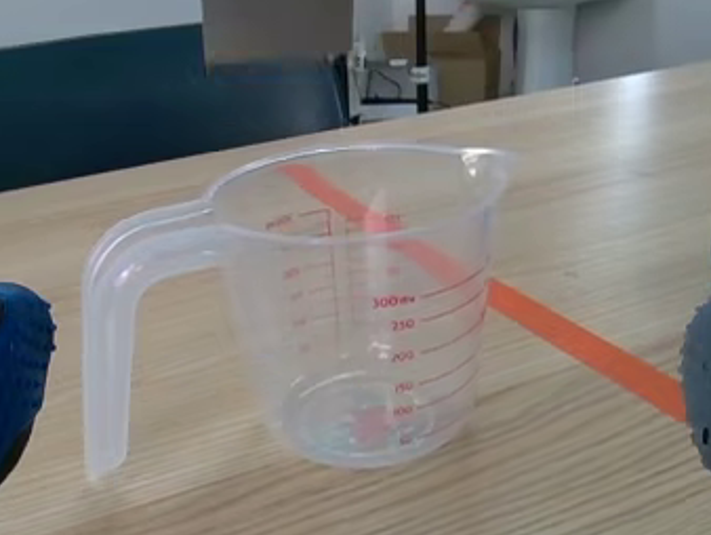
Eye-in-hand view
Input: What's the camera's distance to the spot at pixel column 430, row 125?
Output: I'd say 697mm.
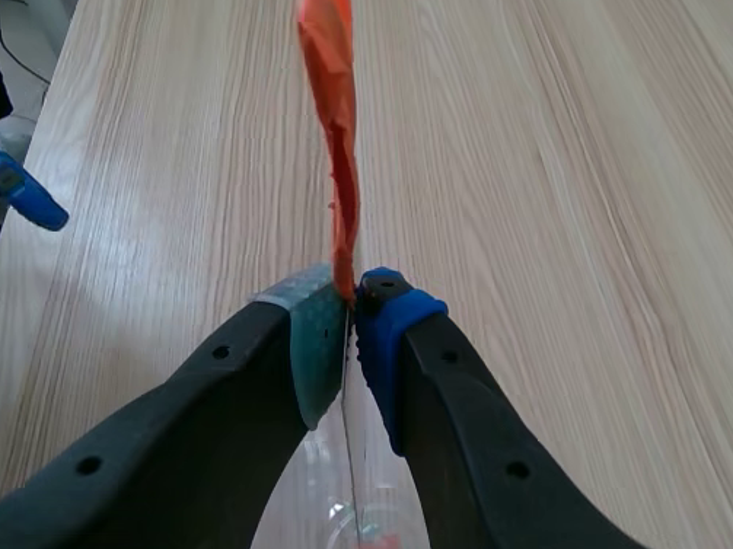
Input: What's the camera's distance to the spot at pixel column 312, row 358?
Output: I'd say 111mm.
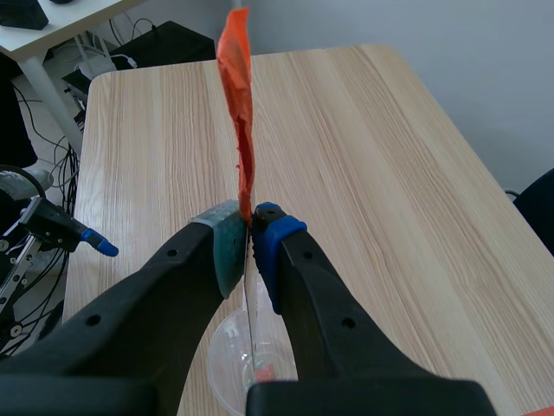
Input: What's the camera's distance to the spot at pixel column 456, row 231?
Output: I'd say 460mm.
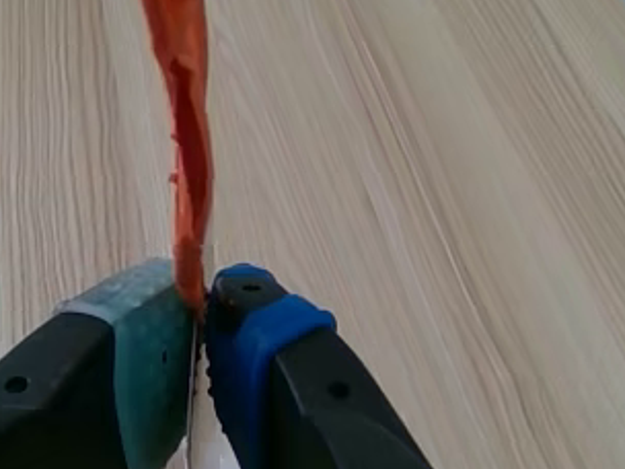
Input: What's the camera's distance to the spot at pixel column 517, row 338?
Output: I'd say 458mm.
